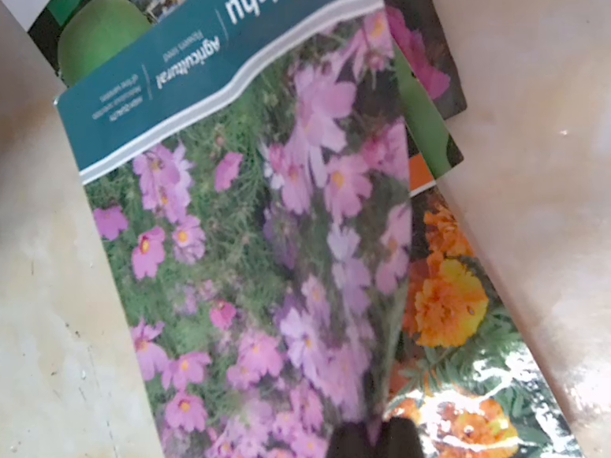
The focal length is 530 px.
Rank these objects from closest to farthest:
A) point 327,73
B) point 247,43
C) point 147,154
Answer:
point 327,73, point 247,43, point 147,154

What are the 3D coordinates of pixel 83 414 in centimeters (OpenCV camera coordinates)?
(-9.3, 7.2, 25.1)

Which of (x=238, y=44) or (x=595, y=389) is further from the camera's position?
(x=595, y=389)

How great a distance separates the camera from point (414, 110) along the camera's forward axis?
166mm

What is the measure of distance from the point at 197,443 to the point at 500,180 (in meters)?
0.122

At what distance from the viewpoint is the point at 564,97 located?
158 millimetres

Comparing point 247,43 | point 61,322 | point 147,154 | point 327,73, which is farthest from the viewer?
point 61,322

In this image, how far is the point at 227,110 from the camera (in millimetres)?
134

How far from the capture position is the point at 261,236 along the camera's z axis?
13.3cm

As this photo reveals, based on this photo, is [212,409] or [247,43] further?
[212,409]

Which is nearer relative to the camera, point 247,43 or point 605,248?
point 247,43

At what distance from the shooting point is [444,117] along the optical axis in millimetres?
169

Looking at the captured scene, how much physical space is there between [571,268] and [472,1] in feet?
0.289

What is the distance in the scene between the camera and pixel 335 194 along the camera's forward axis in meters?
0.104

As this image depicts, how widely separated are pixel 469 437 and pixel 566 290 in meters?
0.057

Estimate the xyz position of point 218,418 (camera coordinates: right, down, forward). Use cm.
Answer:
(-2.3, 4.9, 16.2)

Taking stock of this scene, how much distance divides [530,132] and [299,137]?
0.091 meters

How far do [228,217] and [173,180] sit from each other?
0.024 m

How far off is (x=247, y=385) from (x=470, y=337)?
75 mm

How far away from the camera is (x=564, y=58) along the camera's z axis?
156 millimetres

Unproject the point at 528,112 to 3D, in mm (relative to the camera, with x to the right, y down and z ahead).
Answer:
(73, -36, 163)

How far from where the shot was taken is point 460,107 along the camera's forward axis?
0.168 meters

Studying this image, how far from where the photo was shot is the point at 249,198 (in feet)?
0.442
